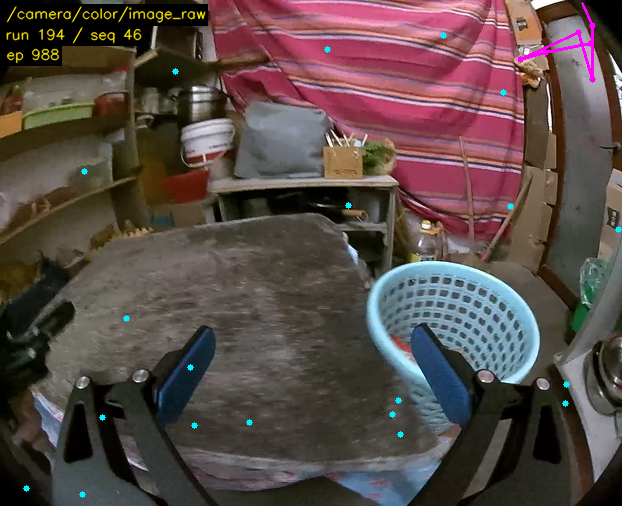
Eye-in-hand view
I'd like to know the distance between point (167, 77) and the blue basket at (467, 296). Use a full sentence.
Going straight from point (167, 77) to the blue basket at (467, 296) covers 164 centimetres.

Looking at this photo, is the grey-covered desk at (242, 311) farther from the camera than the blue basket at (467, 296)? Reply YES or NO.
NO

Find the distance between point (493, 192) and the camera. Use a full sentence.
From the viewpoint of this photo, point (493, 192) is 113 centimetres away.

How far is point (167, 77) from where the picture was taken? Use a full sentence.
Along the camera's viewing axis, point (167, 77) is 90 centimetres out.

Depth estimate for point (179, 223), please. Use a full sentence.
Point (179, 223) is at a depth of 91 centimetres.

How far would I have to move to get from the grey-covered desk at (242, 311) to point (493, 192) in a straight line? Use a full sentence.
distance from the grey-covered desk at (242, 311) to point (493, 192) is roughly 154 centimetres

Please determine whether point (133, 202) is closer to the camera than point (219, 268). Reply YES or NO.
NO

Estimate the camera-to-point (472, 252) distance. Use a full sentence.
Looking through the camera, point (472, 252) is about 121 centimetres away.

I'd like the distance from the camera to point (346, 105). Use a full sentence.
The distance from the camera to point (346, 105) is 106 centimetres.

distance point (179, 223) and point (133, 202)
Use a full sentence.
A straight line from point (179, 223) to point (133, 202) would be 29 centimetres long.

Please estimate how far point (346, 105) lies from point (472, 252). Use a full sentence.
The actual distance between point (346, 105) and point (472, 252) is close to 110 centimetres.

